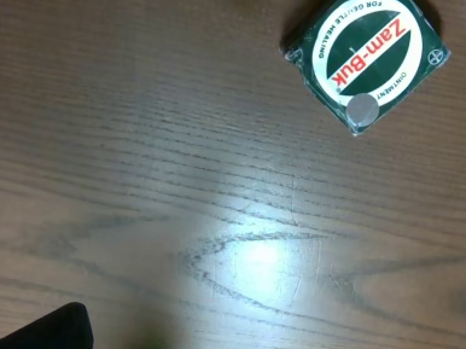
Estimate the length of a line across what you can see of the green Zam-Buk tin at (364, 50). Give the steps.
Physical span ≈ 6.3 cm
Endpoints: (316, 94), (415, 6)
Span in pixels = √((415 - 316)² + (94 - 6)²) = 132 px
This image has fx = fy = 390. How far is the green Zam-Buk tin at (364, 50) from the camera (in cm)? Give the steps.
Depth = focal length · physical span / span in pixels = 390 · 6.3 / 132 = 18.6 cm
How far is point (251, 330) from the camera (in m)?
0.308
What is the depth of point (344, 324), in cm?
30.8
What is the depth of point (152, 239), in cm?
26.9
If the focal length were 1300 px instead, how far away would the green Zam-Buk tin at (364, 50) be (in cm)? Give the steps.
Depth = focal length · physical span / span in pixels = 1300 · 6.3 / 132 = 62.0 cm
